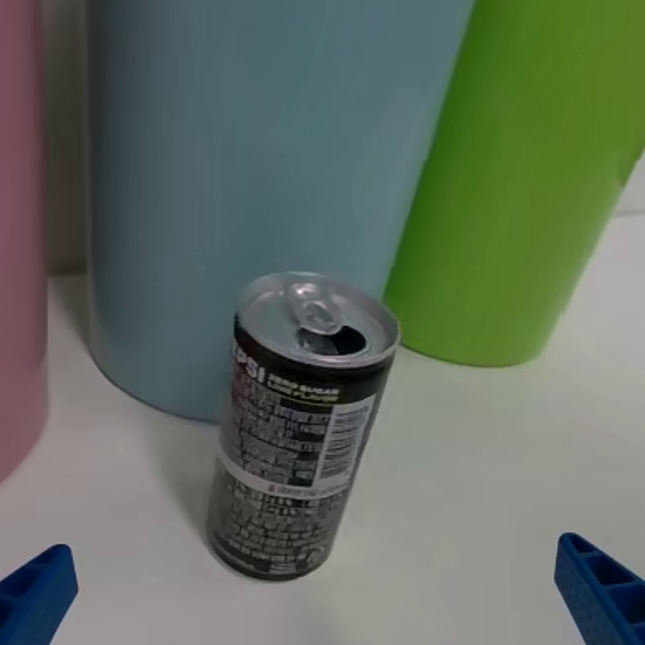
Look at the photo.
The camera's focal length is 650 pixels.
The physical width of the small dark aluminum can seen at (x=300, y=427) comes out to 5 cm.
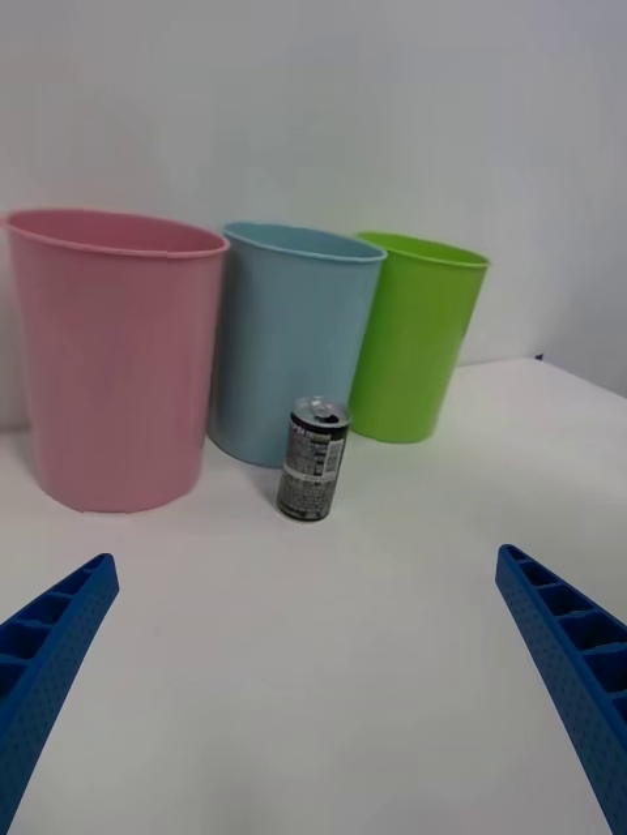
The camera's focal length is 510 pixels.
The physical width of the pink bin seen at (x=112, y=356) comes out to 15 cm.
